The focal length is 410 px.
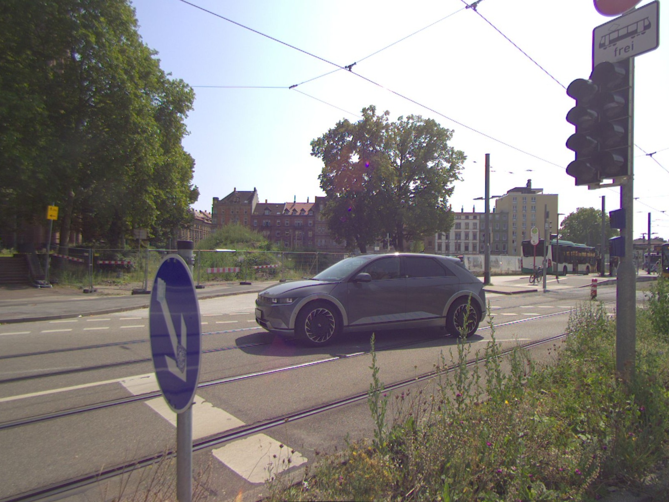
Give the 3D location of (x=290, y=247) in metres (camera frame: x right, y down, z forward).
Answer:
(-5.06, -0.36, 47.72)

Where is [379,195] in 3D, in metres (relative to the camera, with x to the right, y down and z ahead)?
(5.44, -6.52, 50.22)

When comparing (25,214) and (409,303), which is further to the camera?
(25,214)

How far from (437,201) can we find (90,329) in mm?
54068

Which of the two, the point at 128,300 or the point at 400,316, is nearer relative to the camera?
the point at 400,316

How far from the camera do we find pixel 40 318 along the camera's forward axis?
378 inches

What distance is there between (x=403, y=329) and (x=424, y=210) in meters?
45.9

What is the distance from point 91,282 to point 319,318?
20.1 meters

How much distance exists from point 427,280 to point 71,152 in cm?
2537

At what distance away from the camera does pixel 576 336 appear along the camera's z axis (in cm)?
556

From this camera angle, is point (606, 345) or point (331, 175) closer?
point (606, 345)

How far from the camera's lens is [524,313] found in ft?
36.7

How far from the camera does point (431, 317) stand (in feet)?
25.5

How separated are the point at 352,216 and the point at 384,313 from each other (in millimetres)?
46271

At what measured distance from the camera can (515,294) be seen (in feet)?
54.3

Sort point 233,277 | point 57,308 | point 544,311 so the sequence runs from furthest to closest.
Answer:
1. point 233,277
2. point 544,311
3. point 57,308

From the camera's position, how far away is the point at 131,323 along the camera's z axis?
348 inches

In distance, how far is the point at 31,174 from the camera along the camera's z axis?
73.2 ft

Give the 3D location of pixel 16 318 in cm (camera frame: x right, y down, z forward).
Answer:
(-751, 154, 965)

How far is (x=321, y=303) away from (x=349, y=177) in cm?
4519

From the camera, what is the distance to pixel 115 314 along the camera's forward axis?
10.5 m

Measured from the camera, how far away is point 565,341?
18.2 feet

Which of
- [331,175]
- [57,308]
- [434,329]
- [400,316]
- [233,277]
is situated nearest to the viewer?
[400,316]
